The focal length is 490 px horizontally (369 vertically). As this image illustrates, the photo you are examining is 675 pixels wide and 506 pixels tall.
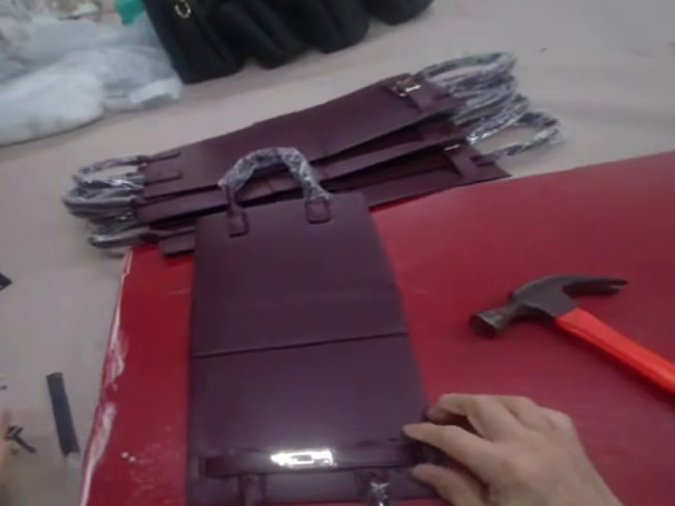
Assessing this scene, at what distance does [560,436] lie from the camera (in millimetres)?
302

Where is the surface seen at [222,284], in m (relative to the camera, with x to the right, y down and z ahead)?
(-0.111, 0.041, 0.457)

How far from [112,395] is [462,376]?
11.49 inches

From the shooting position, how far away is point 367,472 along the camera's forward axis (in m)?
0.316

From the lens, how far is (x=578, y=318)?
379mm

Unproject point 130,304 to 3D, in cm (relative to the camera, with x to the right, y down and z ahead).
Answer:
(-21.1, 7.0, 46.9)

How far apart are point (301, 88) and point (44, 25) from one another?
1.532 ft

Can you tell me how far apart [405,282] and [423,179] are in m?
0.172

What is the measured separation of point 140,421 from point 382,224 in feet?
1.069

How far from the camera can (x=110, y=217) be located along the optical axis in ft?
1.863

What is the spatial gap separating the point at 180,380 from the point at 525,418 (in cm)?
26.0

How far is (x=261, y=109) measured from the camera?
764 mm

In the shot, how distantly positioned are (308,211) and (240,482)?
33.8 cm

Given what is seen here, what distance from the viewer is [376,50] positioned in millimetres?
835

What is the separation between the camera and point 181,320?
17.31 inches

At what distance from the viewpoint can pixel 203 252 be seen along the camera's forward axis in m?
0.496

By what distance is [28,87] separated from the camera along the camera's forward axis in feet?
2.542

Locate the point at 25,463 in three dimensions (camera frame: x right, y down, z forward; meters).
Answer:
(-0.269, 0.241, 0.358)
